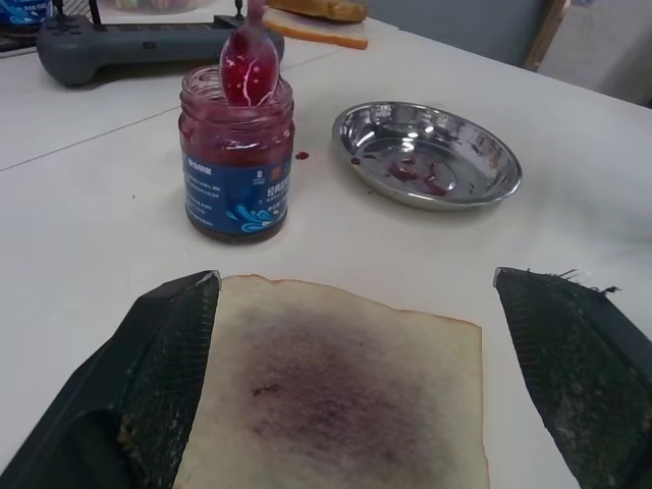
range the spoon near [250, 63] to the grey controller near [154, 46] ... 9.2 in
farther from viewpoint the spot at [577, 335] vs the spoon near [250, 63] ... the spoon near [250, 63]
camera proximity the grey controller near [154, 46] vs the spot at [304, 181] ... the spot at [304, 181]
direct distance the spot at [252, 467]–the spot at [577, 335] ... 4.3 in
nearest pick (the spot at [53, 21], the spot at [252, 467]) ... the spot at [252, 467]
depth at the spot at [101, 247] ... 8.3 in
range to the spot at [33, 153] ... 10.3 in
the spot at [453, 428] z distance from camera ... 6.1 in
